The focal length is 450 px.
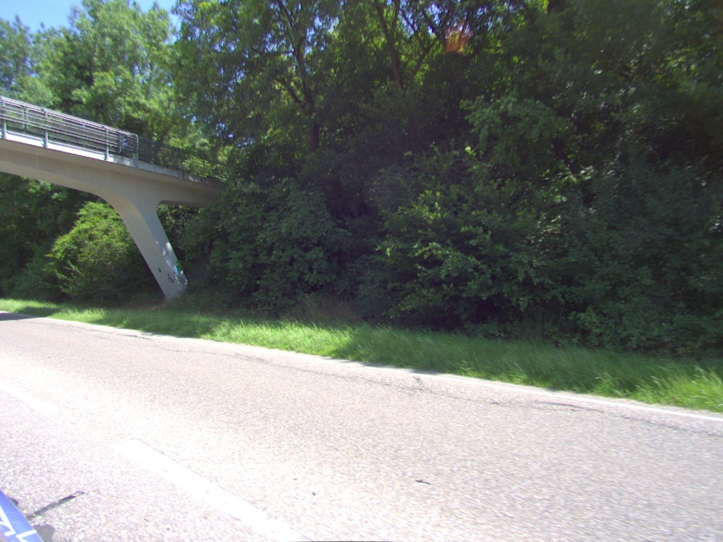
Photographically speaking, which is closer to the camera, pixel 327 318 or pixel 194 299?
pixel 327 318

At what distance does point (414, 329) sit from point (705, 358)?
17.9 ft

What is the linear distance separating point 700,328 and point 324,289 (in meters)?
11.4

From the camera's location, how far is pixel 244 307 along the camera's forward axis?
1717 centimetres

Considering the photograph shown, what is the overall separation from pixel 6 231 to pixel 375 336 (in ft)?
152

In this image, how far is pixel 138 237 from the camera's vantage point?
1991cm

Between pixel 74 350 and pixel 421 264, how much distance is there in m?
8.02

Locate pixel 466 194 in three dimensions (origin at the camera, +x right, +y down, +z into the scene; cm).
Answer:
(260, -184, 1127)

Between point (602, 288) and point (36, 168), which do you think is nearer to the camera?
point (602, 288)

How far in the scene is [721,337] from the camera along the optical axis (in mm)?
7747

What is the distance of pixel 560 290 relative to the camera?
1004cm

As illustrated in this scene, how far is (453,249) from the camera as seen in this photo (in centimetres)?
1071

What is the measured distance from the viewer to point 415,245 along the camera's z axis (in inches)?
446

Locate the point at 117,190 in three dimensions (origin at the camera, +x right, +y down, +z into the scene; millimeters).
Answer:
(-10026, -3199, 18197)

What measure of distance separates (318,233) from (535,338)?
747cm

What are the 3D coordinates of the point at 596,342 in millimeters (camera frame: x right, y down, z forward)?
(4679, 1378, 9136)

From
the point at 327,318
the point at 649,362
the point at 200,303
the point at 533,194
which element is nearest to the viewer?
the point at 649,362

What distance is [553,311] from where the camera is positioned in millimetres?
10385

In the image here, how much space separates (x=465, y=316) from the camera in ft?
33.8

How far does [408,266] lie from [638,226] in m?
4.87

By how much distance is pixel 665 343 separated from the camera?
8249 mm

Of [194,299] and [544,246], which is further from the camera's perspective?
[194,299]

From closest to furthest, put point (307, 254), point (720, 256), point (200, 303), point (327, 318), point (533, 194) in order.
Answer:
1. point (720, 256)
2. point (533, 194)
3. point (327, 318)
4. point (307, 254)
5. point (200, 303)
